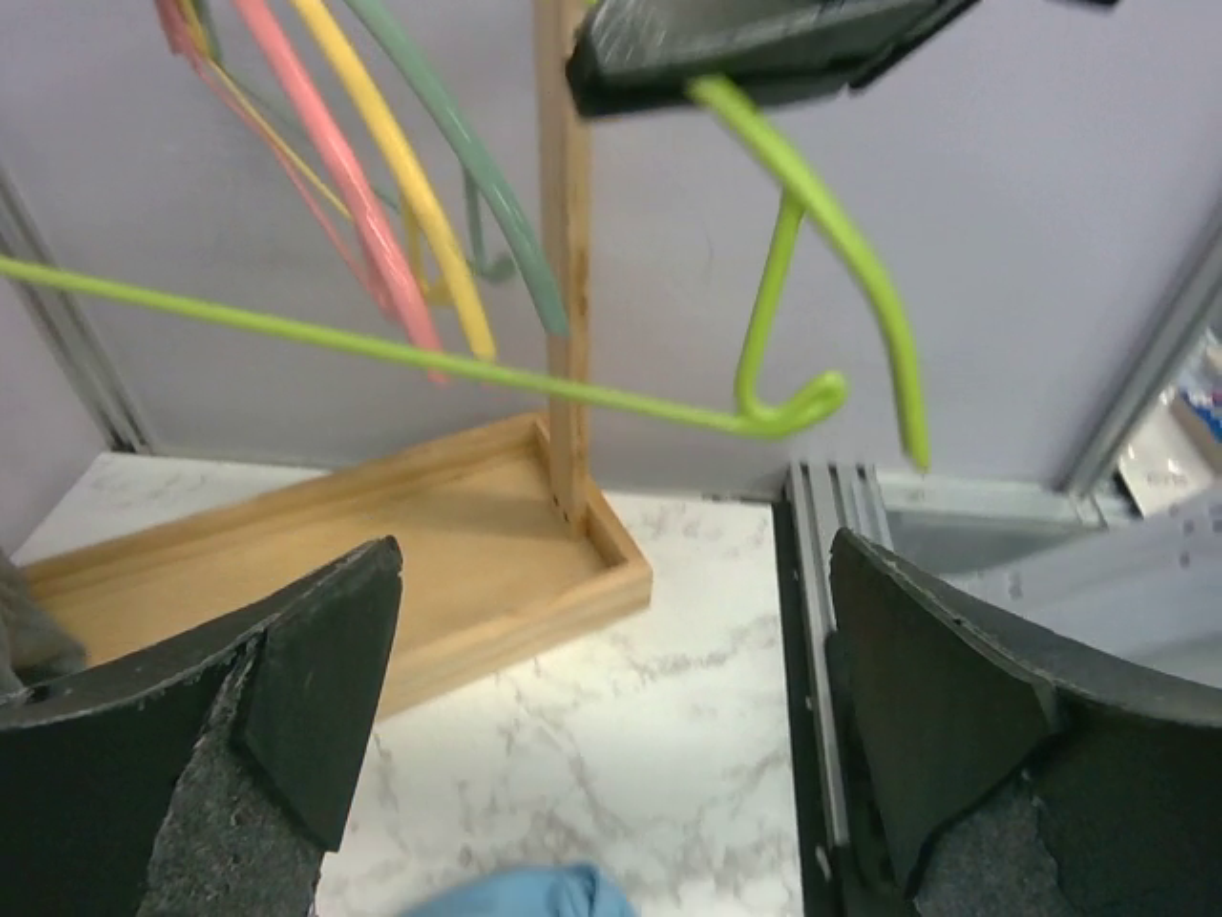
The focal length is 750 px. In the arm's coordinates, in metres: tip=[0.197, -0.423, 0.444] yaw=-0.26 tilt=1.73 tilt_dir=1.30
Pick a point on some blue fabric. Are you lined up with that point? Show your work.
Blue fabric: at (579, 889)
Spot straight below the gripper: below the picture
Offset right in the picture ~ -0.032 m
Offset up in the picture ~ 0.074 m
Picture right, in the arm's axes = (cos(yaw), sin(yaw)) = (cos(-0.26), sin(-0.26)) = (0.966, -0.257)
Picture up, in the arm's axes = (-sin(yaw), cos(yaw)) = (0.257, 0.966)
Move = offset right * picture right + offset up * picture up = -0.032 * (0.966, -0.257) + 0.074 * (0.257, 0.966) = (-0.012, 0.080) m
Goal = tip + move = (0.197, -0.423) + (-0.012, 0.080) = (0.185, -0.343) m
Length of the move = sqrt((-0.012)**2 + 0.080**2) = 0.081 m
Lined up (within 0.02 m)? 0.081 >= 0.02, so no
